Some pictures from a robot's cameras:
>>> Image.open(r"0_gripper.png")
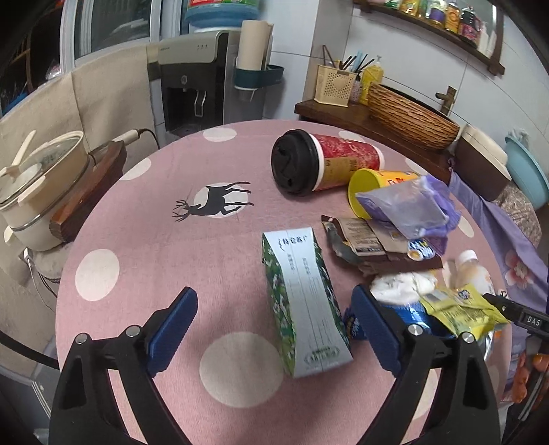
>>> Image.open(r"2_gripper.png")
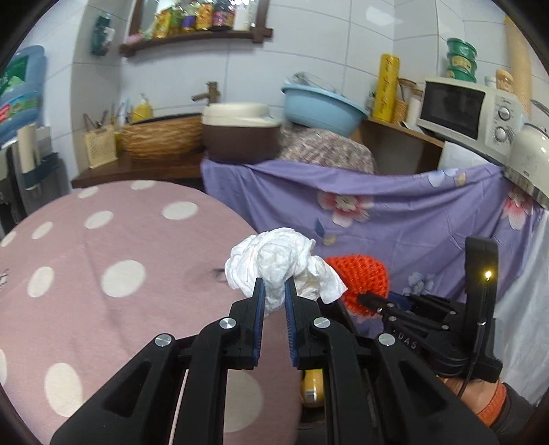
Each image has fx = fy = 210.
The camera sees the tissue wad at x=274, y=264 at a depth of 0.13 m.
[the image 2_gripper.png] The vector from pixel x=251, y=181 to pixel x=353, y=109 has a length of 0.44 m.
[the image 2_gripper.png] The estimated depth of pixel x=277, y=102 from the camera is 0.90 m.
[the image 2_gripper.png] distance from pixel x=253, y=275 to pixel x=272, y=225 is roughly 0.51 m
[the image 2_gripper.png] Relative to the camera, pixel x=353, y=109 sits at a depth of 0.60 m.
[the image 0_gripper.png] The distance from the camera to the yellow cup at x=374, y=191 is 0.18 m.
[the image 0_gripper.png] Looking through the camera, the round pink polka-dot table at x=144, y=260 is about 0.20 m away.
